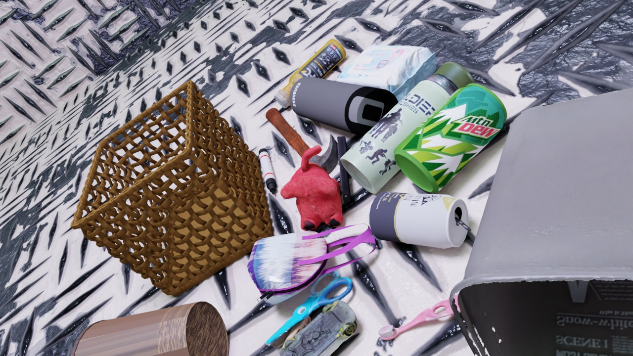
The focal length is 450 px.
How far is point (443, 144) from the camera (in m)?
0.58
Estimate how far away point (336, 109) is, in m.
0.78
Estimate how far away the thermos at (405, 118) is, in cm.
69.1
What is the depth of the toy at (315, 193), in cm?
69.1
